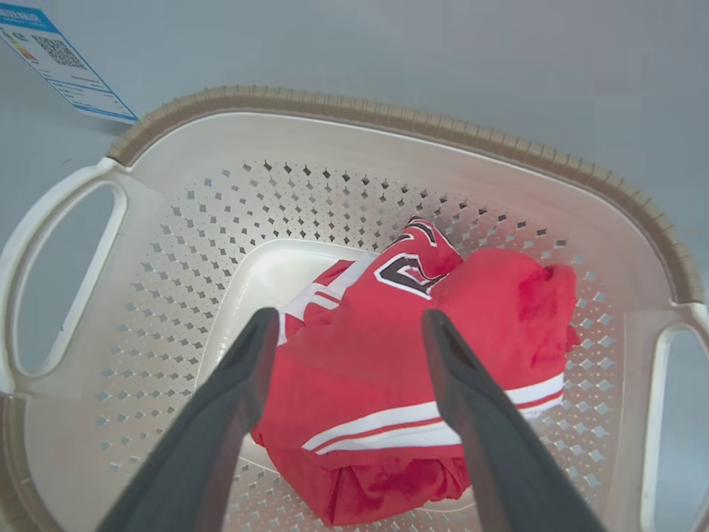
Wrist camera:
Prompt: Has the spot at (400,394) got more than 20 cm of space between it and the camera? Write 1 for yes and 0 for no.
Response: 0

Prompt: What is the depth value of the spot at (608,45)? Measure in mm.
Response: Its depth is about 153 mm.

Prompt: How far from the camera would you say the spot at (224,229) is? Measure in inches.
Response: Maybe 10.3 in.

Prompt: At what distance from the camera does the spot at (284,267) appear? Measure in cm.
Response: It's 28.0 cm away.

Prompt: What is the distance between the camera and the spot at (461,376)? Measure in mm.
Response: Close to 76 mm.

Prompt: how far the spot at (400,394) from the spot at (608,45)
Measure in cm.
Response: They're about 17.4 cm apart.

